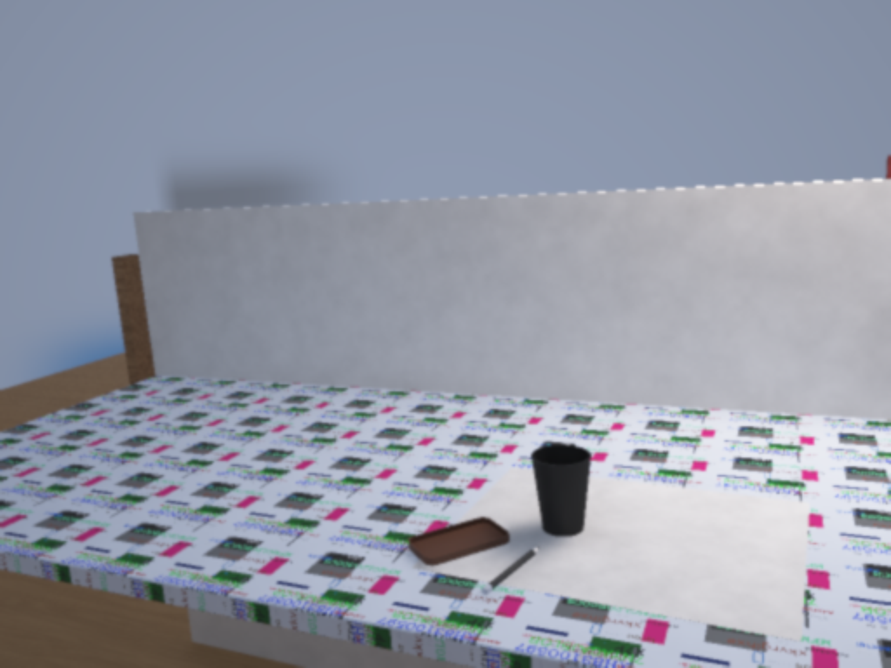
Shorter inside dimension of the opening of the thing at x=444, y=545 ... 6.6 cm
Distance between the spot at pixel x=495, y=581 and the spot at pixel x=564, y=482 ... 16.3 cm
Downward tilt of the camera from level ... 12 degrees
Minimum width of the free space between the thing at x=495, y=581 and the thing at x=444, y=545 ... 4.2 cm
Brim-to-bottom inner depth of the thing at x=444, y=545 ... 0.8 cm
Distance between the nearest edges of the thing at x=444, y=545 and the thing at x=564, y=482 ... 4.9 cm
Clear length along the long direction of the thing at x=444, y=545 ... 11.9 cm
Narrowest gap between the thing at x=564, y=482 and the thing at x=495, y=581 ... 4.4 cm
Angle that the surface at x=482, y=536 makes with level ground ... 5 degrees
